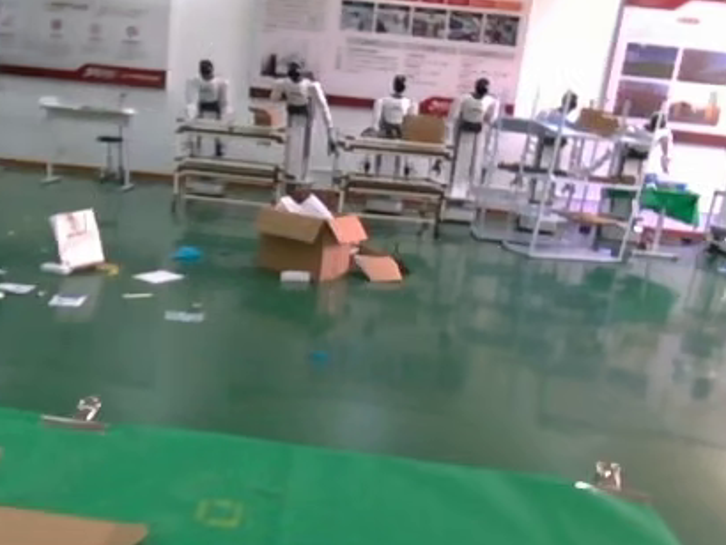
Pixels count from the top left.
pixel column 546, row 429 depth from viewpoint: 286.7 centimeters.
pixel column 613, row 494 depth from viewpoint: 74.8 centimeters.
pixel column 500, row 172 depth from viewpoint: 754.0 centimeters.
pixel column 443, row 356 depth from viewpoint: 353.3 centimeters.
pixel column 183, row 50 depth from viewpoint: 756.4 centimeters.
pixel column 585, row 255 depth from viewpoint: 674.3 centimeters.
